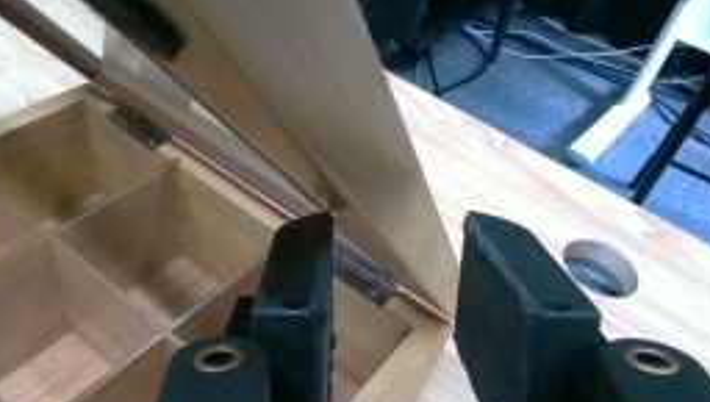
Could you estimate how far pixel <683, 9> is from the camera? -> 156.5 cm
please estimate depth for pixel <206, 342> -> 7.3 cm
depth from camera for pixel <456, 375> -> 31.1 cm
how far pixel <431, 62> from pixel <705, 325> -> 157.9 cm
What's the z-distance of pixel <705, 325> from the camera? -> 37.1 cm
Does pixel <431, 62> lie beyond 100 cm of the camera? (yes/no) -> yes
